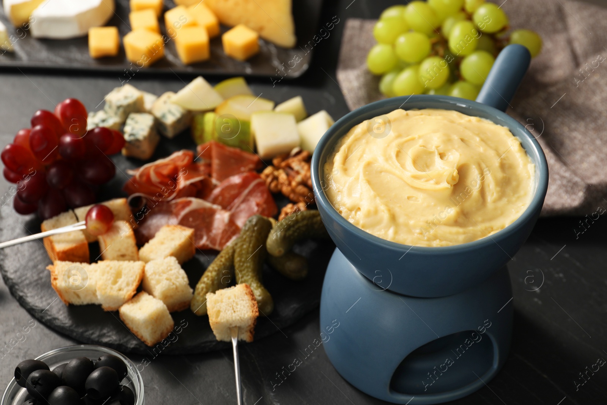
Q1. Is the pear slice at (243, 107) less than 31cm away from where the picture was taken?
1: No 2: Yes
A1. 1: No

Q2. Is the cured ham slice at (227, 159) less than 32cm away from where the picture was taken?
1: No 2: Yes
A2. 1: No

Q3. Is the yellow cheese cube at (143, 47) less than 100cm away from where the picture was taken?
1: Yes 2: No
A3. 1: Yes

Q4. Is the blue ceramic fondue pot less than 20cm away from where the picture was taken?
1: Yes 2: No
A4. 2: No

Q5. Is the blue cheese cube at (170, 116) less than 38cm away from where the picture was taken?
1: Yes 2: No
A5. 2: No

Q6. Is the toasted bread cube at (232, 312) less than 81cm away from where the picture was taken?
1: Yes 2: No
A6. 1: Yes

